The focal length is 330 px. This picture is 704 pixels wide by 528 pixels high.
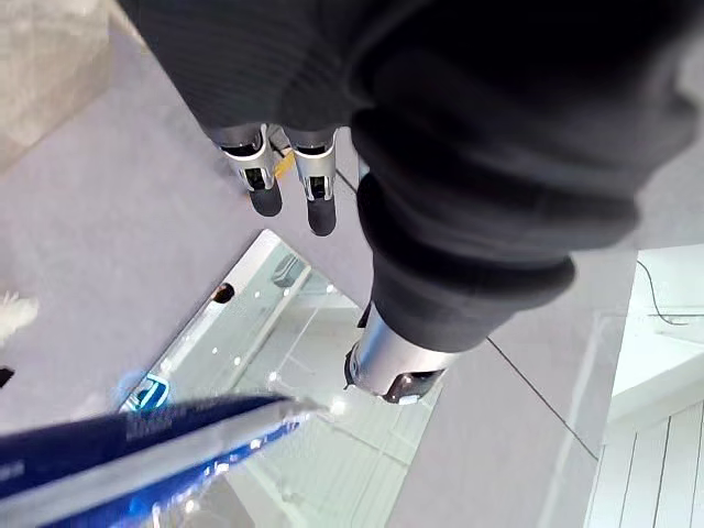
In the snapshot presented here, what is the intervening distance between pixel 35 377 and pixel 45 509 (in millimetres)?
408

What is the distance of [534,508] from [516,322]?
1.980ft

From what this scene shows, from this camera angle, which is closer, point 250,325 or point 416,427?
point 250,325

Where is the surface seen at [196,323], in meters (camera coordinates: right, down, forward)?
(-0.253, 0.074, 0.515)

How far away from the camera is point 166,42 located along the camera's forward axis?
4.13 inches

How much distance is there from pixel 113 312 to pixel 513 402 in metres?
1.049

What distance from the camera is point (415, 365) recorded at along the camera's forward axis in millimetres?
263

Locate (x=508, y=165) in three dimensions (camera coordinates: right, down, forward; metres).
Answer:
(0.038, -0.028, 0.085)

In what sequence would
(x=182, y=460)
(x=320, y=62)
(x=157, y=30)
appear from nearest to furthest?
(x=320, y=62), (x=157, y=30), (x=182, y=460)

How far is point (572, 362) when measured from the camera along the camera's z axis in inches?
46.84

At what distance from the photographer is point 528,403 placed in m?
1.076

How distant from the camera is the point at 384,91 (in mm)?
79

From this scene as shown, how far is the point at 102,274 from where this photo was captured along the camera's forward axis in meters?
0.452

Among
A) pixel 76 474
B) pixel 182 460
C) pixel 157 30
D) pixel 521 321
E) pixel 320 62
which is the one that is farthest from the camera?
pixel 521 321

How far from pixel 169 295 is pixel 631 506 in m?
2.492

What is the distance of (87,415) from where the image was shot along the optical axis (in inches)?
17.17

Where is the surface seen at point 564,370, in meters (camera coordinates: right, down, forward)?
(0.710, 0.327, 1.157)

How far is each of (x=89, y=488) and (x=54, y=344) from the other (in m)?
0.404

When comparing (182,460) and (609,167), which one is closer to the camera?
(609,167)

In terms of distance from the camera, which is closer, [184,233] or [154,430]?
[154,430]

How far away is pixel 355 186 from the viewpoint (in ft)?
2.344

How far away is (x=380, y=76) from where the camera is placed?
7.6cm

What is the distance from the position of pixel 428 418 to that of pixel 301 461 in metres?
0.370
